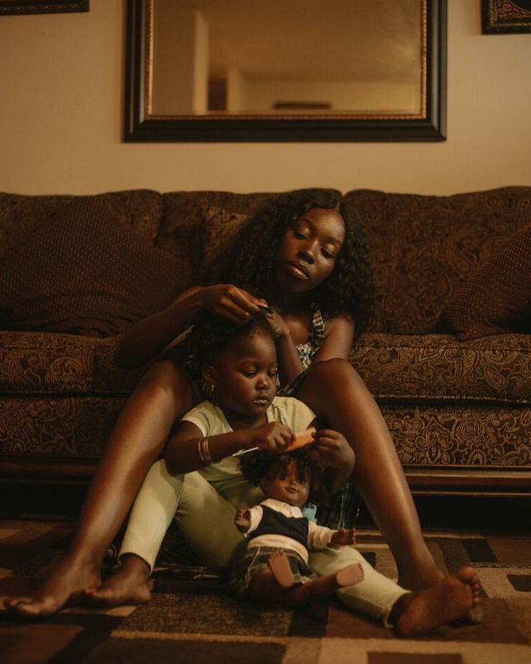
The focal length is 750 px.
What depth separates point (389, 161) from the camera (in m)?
3.00

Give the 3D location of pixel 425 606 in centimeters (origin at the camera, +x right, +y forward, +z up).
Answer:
(24, 114, -42)

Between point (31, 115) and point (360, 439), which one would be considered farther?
point (31, 115)

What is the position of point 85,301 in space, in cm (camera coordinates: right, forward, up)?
(-55, 230, 9)

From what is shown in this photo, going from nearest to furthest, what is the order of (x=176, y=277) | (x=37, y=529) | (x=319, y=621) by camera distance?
(x=319, y=621) → (x=37, y=529) → (x=176, y=277)

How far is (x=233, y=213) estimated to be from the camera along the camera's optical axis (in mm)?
2598

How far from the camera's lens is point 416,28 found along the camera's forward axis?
295 cm

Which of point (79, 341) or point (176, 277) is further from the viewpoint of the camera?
point (176, 277)

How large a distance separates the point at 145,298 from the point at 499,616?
58.3 inches

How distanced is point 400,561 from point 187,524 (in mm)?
402

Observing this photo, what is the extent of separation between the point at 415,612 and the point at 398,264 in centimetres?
147

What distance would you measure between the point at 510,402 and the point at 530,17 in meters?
1.81

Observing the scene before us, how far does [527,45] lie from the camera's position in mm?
2938

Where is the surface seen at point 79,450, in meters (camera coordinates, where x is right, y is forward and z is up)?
(-0.49, 1.95, -0.31)

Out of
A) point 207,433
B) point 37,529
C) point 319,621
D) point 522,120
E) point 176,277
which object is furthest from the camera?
point 522,120

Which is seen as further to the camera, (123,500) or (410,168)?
(410,168)

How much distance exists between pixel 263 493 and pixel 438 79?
2.13 meters

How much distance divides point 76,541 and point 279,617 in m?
0.37

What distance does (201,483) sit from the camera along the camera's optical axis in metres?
1.42

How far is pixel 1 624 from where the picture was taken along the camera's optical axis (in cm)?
115

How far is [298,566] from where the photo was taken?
4.15 feet

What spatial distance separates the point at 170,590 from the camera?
4.49ft

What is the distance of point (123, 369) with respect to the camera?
6.25ft
